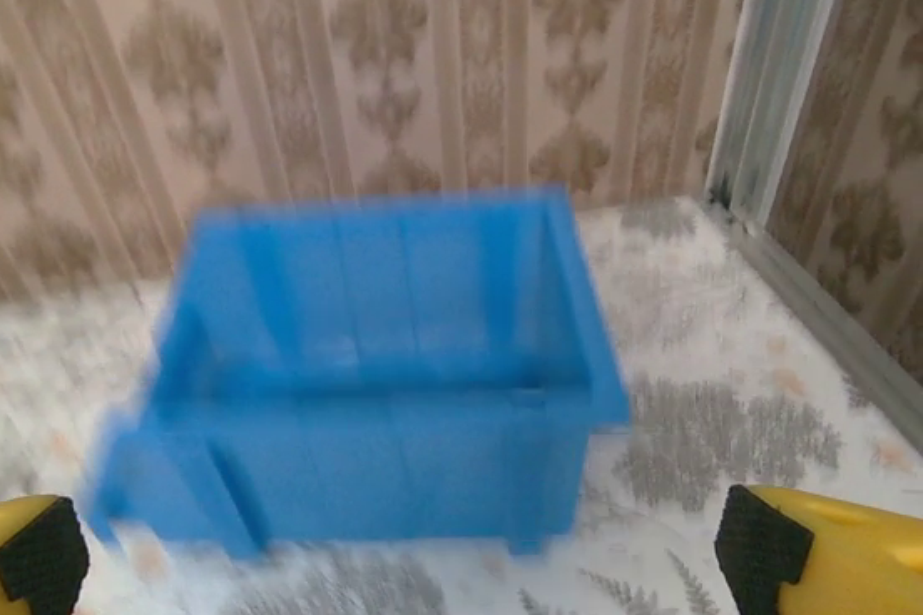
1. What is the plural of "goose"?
Geese.
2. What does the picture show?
A blurry blue plastic bin sits on a pale, leaf-patterned surface in front of patterned wallpaper, with yellow and black gripper tips at the lower edges.
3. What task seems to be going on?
The gripper seems to be moving near a blue bin, perhaps to pick it up or put something in it.
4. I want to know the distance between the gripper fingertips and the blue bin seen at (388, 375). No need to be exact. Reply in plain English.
The blue bin seen at (388, 375) sits 13 in from the gripper's fingertips.
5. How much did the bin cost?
I can't tell its price from the photo.
